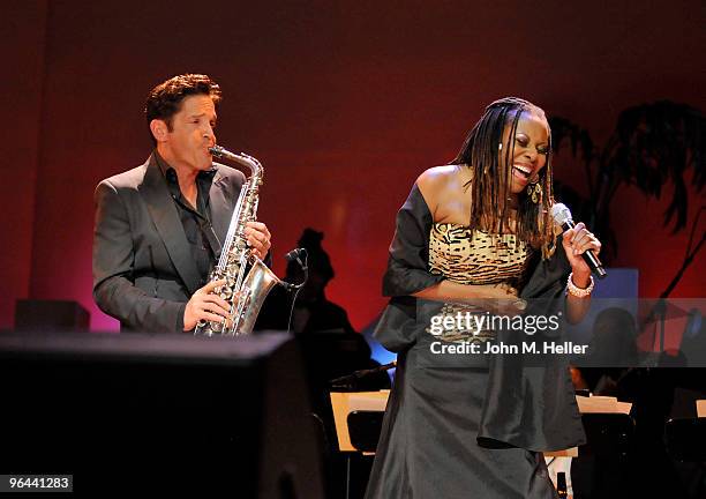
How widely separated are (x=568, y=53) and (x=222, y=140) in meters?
2.42

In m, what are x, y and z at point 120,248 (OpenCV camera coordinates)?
(-0.68, 0.00, 6.43)

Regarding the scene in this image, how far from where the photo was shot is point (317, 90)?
580 inches

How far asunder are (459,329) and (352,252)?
8427mm

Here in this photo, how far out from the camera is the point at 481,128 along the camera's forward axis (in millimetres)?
6531

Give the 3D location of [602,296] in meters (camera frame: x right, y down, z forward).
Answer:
(1.37, 0.26, 11.95)

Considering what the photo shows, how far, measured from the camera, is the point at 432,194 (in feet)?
21.2

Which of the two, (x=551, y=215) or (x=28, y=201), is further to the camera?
(x=28, y=201)

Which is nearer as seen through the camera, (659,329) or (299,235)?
(659,329)

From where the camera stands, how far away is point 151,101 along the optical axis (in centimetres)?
681

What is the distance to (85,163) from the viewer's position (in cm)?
1448

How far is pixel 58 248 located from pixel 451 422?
8375 millimetres

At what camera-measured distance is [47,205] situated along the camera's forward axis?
14430 millimetres

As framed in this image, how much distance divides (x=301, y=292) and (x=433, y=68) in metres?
2.11

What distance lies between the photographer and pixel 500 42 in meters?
14.7

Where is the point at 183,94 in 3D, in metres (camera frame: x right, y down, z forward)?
(-0.52, -0.48, 6.73)

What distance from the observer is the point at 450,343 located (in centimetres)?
638

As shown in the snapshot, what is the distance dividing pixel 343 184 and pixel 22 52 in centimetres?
234

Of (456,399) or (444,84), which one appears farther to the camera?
(444,84)

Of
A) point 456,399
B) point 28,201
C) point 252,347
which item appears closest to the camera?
point 252,347

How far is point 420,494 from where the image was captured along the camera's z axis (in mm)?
6340

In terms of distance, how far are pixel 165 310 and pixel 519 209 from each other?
1132mm

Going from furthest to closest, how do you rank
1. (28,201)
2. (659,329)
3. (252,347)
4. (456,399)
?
(28,201)
(659,329)
(456,399)
(252,347)
